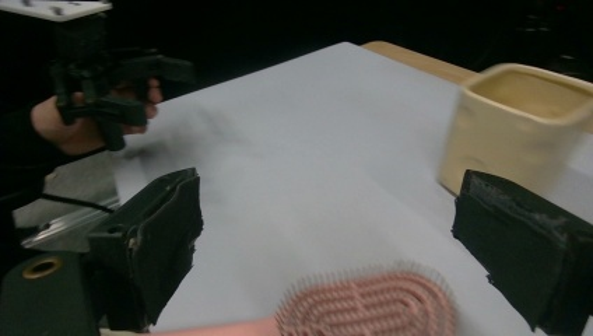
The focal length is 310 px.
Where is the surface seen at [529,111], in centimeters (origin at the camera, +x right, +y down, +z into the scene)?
(21.8, -5.3, 28.2)

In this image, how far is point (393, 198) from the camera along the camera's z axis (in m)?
0.31

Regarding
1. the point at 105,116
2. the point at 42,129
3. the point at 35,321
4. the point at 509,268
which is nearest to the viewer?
the point at 35,321

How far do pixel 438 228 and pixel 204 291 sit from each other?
0.21 metres

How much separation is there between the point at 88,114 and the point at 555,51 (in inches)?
88.36

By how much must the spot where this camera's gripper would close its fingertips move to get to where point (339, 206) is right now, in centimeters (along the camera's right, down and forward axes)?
(3.5, 3.3, 19.9)

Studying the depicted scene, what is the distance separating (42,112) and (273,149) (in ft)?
0.85

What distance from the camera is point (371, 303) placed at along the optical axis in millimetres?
221

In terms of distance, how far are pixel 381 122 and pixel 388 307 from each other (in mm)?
263

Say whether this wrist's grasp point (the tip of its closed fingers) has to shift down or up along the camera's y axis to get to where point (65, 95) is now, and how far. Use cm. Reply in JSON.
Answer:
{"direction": "up", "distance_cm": 7.0}

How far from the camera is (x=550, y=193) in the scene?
11.53 inches

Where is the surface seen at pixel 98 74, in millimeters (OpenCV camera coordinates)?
(-199, -93, 304)

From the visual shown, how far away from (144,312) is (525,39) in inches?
75.13

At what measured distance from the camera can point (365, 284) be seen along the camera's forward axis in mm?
236

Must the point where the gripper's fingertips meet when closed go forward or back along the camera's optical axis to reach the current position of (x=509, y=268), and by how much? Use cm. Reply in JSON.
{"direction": "back", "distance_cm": 3.9}

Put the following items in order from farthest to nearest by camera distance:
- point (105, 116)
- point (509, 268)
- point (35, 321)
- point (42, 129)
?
1. point (42, 129)
2. point (105, 116)
3. point (509, 268)
4. point (35, 321)

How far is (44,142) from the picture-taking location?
1.126ft

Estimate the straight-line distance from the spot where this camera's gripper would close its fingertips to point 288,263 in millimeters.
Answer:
174

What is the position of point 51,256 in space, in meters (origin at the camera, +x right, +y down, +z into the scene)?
(-0.049, 0.018, 0.060)

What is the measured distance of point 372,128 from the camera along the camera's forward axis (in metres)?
0.41

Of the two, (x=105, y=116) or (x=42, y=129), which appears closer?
(x=105, y=116)

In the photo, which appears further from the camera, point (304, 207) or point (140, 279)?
point (304, 207)

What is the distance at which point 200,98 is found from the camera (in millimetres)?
523

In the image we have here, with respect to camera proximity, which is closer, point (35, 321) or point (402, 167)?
point (35, 321)

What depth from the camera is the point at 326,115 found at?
0.44 metres

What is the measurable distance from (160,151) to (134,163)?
3.5cm

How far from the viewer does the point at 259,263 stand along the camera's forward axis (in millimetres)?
270
